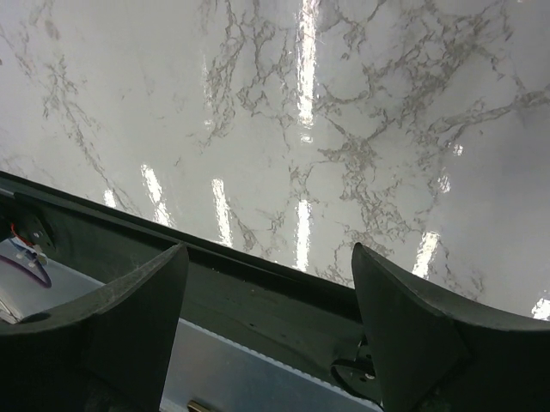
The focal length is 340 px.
Is the dark rail seen at (284, 292) less than 20 in away from where the picture was taken? Don't guess: give "None" if it isn't shown.
Answer:
Yes
For the surface at (299, 241) and the surface at (175, 290), how much farther from the camera is the first? [inches] Digits only.
Answer:
4.9
nearer the camera? the surface at (392, 311) or the surface at (187, 148)
Answer:
surface at (392, 311)
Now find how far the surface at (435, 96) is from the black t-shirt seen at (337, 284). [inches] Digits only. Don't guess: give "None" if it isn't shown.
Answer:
None
